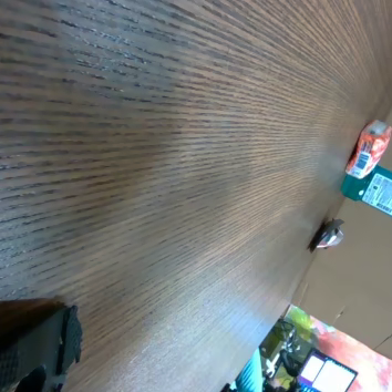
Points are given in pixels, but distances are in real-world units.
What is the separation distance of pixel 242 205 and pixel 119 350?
8.7 cm

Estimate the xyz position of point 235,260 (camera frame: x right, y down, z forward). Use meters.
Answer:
(0.026, 0.041, 0.229)

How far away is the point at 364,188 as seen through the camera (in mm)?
526

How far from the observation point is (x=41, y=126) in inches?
2.78

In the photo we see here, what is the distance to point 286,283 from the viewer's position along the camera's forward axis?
21.51 inches

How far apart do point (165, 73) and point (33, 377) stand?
0.257ft

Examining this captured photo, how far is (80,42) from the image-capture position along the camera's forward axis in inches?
2.68

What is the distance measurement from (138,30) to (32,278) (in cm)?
6.0

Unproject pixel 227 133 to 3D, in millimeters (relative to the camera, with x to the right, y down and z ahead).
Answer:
(12, -23, 133)

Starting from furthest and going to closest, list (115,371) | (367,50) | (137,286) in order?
(367,50), (115,371), (137,286)

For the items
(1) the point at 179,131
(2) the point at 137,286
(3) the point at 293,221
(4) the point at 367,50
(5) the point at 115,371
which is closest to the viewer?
(1) the point at 179,131

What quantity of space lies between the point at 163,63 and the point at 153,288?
9.0 cm

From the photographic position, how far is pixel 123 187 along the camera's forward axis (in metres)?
0.099

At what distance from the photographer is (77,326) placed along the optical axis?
0.109m

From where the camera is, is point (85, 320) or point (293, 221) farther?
point (293, 221)

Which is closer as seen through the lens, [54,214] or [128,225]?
[54,214]

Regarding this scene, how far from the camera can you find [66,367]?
10.2 cm

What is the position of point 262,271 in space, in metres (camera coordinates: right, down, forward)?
(0.061, 0.070, 0.327)

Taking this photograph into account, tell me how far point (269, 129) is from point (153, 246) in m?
0.080

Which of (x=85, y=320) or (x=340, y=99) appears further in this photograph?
(x=340, y=99)

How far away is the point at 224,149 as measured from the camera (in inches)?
5.42

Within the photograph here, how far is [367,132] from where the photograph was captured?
436 millimetres

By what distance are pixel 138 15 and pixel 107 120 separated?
0.90 inches
